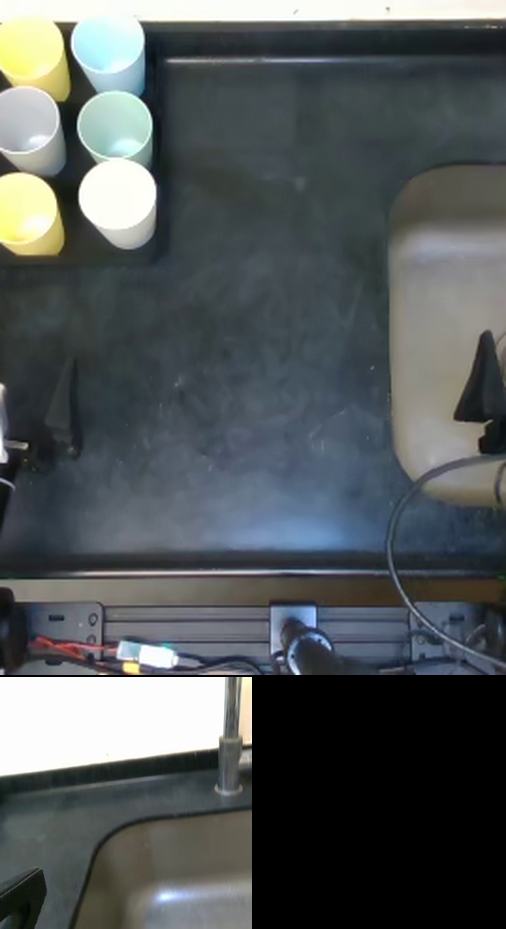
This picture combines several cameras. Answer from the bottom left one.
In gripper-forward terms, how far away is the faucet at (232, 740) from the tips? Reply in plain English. Only counting the approach direction, the faucet at (232, 740) is forward of the fingertip plane by 11 in.
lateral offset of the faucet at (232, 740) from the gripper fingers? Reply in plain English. The lateral offset of the faucet at (232, 740) from the gripper fingertips is 4 in to the right.
